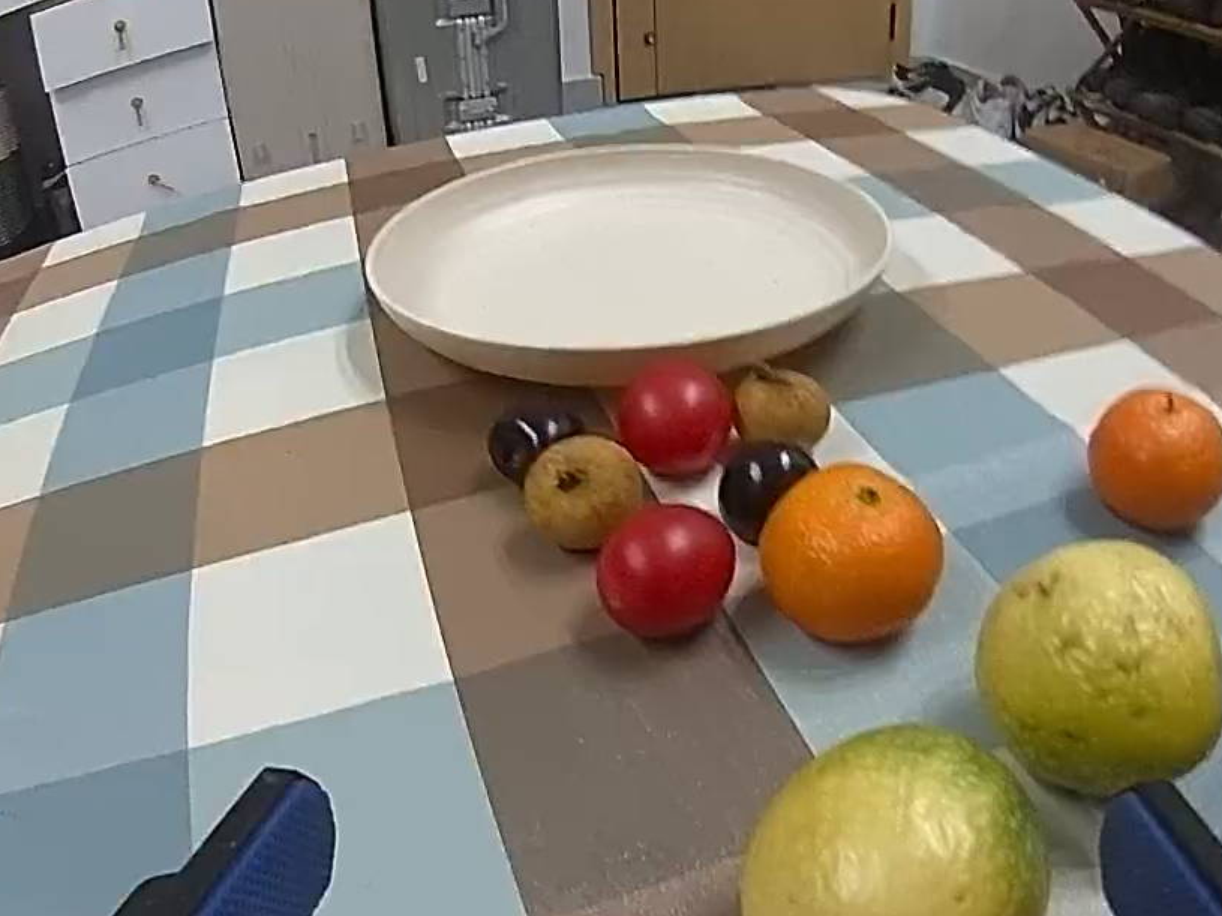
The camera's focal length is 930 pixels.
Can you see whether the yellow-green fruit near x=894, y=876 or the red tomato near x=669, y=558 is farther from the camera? The red tomato
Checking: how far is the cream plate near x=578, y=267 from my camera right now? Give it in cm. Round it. 43 cm
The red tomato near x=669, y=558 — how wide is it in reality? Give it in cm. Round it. 4 cm
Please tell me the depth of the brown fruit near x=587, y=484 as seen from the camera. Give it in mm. 267 mm
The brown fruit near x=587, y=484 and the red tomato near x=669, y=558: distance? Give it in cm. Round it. 4 cm
